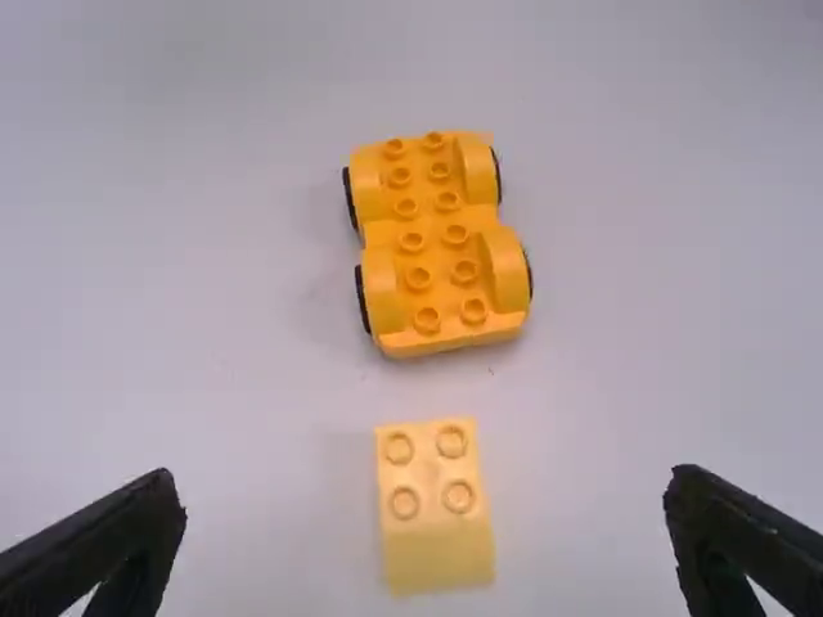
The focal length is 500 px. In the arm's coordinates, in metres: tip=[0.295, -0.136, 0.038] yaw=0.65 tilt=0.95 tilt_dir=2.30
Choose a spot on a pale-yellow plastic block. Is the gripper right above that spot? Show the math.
Pale-yellow plastic block: at (436, 516)
Where the gripper would land: (447, 524)
Offset right in the picture ≈ -0.003 m
Offset up in the picture ≈ 0.002 m
Picture right, in the arm's axes = (cos(yaw), sin(yaw)) = (cos(0.65), sin(0.65)) = (0.796, 0.605)
Picture up, in the arm's axes = (-sin(yaw), cos(yaw)) = (-0.605, 0.796)
Move = offset right × picture right + offset up × picture up = -0.003 × (0.796, 0.605) + 0.002 × (-0.605, 0.796) = (-0.004, 0.000) m
New position = tip + move = (0.295, -0.136) + (-0.004, 0.000) = (0.291, -0.136) m
Length of the move = √((-0.004)² + 0.000²) = 0.004 m
Lined up (within 0.02 m)? 0.004 < 0.02, so yes
